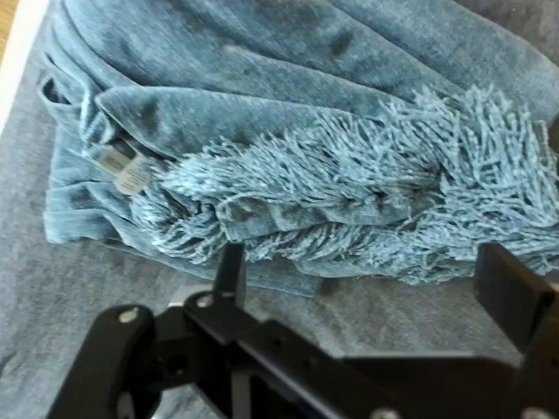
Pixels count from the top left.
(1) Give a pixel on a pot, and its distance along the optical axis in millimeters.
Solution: pot not found
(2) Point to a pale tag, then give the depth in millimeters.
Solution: (133, 177), 513 millimeters
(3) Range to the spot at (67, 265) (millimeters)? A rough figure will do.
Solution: 621 millimeters
